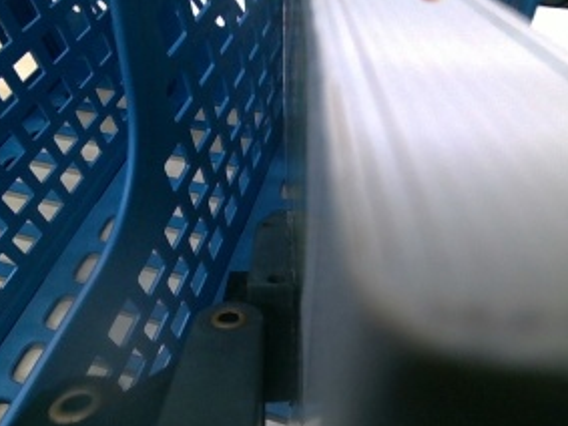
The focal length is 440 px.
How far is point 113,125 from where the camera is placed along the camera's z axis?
0.835 ft

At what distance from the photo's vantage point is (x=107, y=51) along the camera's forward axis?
0.760ft

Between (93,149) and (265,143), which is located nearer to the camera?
(265,143)

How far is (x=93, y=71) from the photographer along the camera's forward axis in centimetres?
22.2

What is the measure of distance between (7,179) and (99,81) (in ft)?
0.25

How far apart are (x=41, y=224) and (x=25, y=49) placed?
0.255ft

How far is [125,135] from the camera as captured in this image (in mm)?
255

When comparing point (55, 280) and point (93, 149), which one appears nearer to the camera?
point (55, 280)

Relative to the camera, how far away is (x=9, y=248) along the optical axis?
0.19 metres

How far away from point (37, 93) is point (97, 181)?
0.06 m

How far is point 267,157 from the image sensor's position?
240 millimetres

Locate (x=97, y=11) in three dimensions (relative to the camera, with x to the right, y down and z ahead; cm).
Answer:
(-9.3, -10.1, 22.0)

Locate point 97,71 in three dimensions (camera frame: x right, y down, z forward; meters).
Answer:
(-0.095, -0.072, 0.224)

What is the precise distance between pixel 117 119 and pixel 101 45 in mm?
40

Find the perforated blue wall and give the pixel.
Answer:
(13, 183)

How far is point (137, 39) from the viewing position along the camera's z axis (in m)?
0.10

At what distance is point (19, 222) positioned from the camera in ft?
0.63
